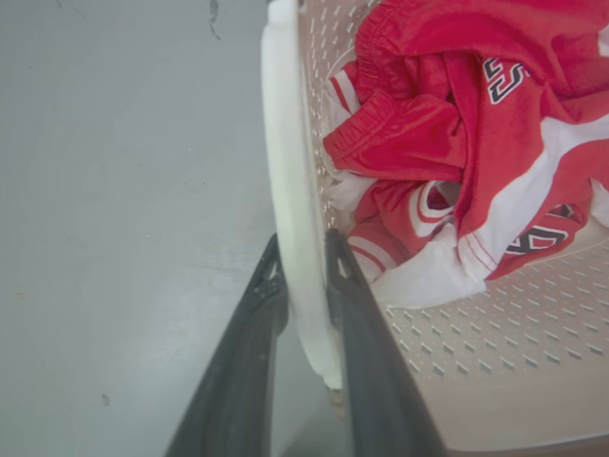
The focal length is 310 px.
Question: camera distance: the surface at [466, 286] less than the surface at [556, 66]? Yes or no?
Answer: No

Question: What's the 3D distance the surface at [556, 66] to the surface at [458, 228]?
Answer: 0.100 metres

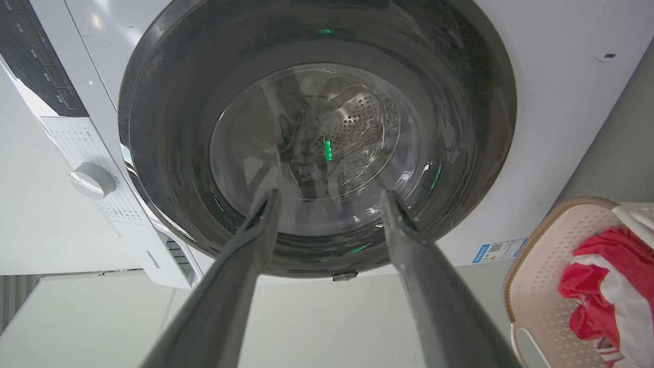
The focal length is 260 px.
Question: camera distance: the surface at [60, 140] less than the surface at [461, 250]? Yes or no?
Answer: Yes

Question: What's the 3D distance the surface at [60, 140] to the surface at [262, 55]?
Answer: 0.335 metres

